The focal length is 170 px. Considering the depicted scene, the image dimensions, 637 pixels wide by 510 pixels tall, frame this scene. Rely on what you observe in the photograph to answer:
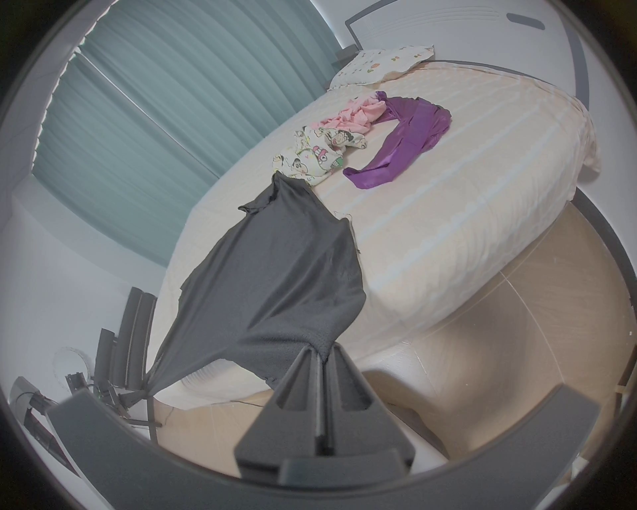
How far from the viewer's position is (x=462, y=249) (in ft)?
0.608

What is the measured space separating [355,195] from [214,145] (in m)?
1.692

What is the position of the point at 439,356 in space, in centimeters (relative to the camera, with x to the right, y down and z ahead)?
(37.6, 31.2, 42.0)

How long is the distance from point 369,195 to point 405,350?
1.654 ft

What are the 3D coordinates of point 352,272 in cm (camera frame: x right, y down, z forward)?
(4.6, 2.2, 22.4)

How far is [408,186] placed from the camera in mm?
258

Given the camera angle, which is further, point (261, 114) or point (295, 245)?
point (261, 114)

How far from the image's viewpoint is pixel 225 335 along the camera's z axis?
0.281 m

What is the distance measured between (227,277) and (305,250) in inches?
9.32

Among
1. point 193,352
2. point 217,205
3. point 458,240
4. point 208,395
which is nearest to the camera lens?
point 458,240

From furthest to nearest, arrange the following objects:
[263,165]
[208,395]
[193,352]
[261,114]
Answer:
1. [261,114]
2. [263,165]
3. [208,395]
4. [193,352]

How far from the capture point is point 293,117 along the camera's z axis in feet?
3.407

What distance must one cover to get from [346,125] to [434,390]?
2.615 ft

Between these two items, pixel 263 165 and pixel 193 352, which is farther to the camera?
pixel 263 165

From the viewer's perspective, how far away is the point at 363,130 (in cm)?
38.9

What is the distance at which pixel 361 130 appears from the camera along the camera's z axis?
0.388m

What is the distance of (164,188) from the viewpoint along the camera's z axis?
54.22 inches

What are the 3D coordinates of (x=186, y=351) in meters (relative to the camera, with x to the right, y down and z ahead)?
(-0.319, 0.231, 0.318)

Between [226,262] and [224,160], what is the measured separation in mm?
1523

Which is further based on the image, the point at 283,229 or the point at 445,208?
the point at 283,229

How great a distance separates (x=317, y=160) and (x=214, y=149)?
157.7 cm

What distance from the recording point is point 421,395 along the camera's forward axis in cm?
39.0

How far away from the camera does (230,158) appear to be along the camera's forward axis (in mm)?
1425
